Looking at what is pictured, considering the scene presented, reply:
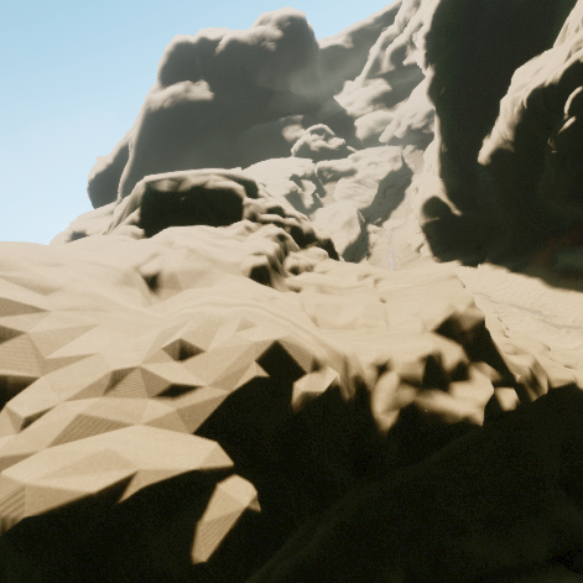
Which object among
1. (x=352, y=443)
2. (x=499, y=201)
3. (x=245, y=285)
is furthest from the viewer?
(x=499, y=201)

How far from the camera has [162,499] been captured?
12.3 ft

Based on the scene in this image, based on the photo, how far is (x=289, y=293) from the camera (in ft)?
28.3

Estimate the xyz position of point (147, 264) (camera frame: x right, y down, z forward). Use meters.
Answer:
(-2.55, -0.51, 7.30)

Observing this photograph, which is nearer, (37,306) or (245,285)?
(37,306)

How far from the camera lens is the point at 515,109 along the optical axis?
19864 millimetres

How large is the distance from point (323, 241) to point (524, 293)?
16416 mm

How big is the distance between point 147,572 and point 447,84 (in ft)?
106

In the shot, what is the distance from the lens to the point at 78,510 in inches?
138

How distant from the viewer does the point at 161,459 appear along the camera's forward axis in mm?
3924

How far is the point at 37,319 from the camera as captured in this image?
16.9 ft

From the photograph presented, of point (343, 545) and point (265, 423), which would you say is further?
point (343, 545)

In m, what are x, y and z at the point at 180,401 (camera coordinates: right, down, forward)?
(-1.23, 1.22, 4.55)

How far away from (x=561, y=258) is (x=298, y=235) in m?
19.1

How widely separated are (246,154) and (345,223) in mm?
35501

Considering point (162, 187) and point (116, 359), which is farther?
point (162, 187)

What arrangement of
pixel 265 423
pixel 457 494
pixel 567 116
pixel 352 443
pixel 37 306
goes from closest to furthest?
1. pixel 265 423
2. pixel 37 306
3. pixel 352 443
4. pixel 457 494
5. pixel 567 116

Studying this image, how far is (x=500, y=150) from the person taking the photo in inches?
922

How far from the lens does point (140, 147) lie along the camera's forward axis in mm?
77324

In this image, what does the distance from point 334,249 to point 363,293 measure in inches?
179

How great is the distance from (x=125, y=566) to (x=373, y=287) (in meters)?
7.23

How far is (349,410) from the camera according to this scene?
19.4 feet

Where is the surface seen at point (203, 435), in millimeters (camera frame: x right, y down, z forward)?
(-930, 1538, 4392)
